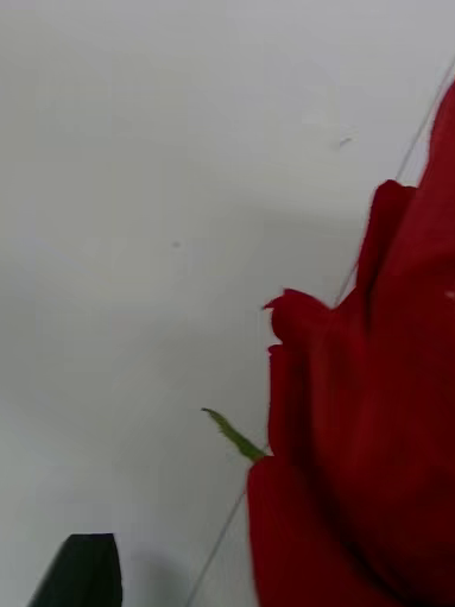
How far apart, point to point, are the red flower located at (x=411, y=443) and point (x=446, y=56)? -> around 8.6 cm
Which is farther away in this picture, point (x=137, y=58) or the red flower located at (x=411, y=443)? -> point (x=137, y=58)
Q: distance between point (x=102, y=140) and point (x=290, y=374)? -> around 8.3 cm
